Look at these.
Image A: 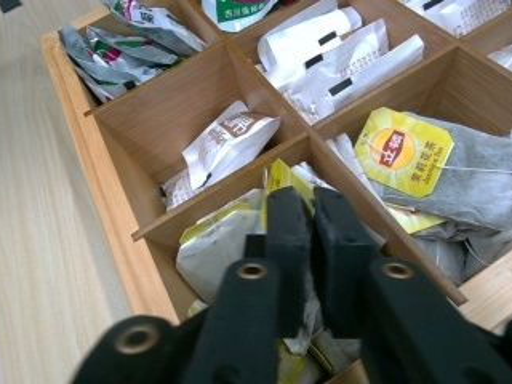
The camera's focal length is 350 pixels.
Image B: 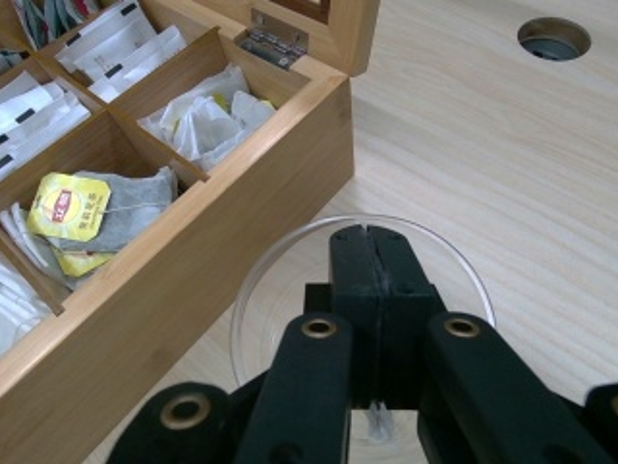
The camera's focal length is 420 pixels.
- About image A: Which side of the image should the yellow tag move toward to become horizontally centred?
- Left
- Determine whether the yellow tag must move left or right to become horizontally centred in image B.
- Right
